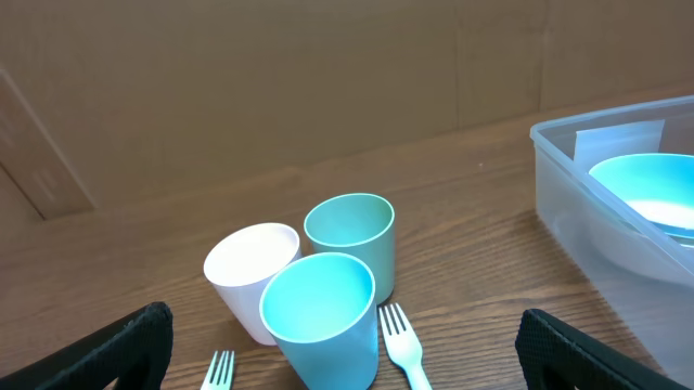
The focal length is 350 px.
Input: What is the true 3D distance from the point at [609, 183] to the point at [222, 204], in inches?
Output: 19.4 in.
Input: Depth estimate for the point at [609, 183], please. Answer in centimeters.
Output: 33.5 cm.
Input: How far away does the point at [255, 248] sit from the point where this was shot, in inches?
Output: 11.9 in.
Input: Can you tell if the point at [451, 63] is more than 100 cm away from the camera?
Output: No.
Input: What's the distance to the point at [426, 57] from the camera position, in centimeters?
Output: 54.9 cm.
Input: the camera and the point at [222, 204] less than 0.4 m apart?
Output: No.
